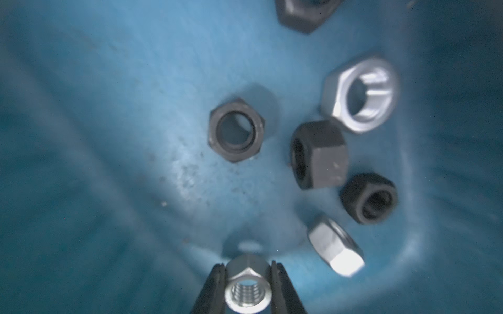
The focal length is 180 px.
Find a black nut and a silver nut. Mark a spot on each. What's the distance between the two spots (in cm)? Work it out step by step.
Black nut: at (369, 196), depth ~ 9.1 cm
Silver nut: at (371, 73), depth ~ 7.1 cm
Offset in the image plane ~ 5.1 cm
Depth offset = 9.1 - 7.1 = 2.0 cm
Distance = sqrt(offset in the image plane**2 + depth offset**2) = sqrt(5.1**2 + 2.0**2) = 5.5 cm
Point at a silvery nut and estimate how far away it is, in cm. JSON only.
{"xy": [249, 293], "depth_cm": 9.2}
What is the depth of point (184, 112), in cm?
7.6
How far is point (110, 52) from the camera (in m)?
0.066
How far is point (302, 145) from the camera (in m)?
0.078
